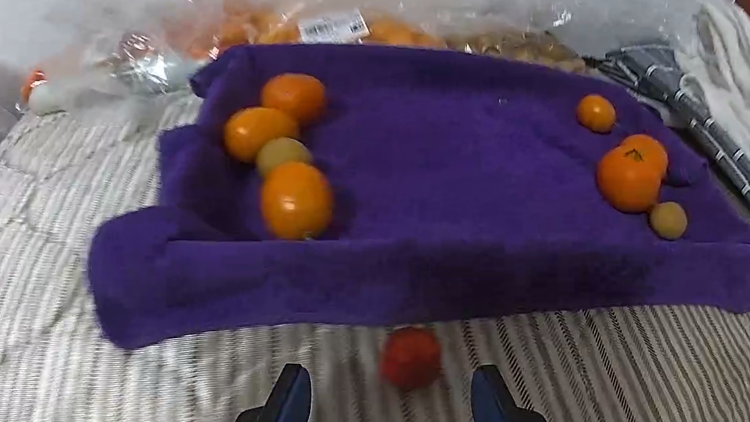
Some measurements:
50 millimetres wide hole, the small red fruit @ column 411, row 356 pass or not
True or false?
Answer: true
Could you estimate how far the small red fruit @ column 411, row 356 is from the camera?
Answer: I'd say 13.5 centimetres.
